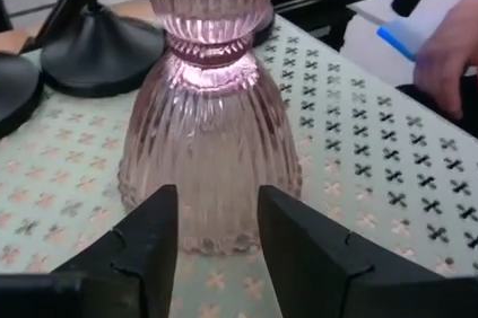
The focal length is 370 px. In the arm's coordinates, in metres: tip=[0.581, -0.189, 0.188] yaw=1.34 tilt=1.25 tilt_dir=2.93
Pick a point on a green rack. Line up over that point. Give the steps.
Green rack: pixel (387, 167)
Going straight down, the gripper lands at: (219, 212)
Gap right in the picture: about 0.067 m
Gap up in the picture: about 0.029 m
Picture right, in the arm's axes = (cos(yaw), sin(yaw)) = (cos(1.34), sin(1.34)) = (0.229, 0.973)
Picture up, in the arm's axes = (-sin(yaw), cos(yaw)) = (-0.973, 0.229)
Move = gap right * picture right + gap up * picture up = 0.067 * (0.229, 0.973) + 0.029 * (-0.973, 0.229) = (-0.013, 0.072) m
Goal = tip + move = (0.581, -0.189) + (-0.013, 0.072) = (0.568, -0.117) m
Length of the move = sqrt((-0.013)^2 + 0.072^2) = 0.073 m
Lined up to begin with (within 0.02 m)? 0.073 >= 0.02, so no
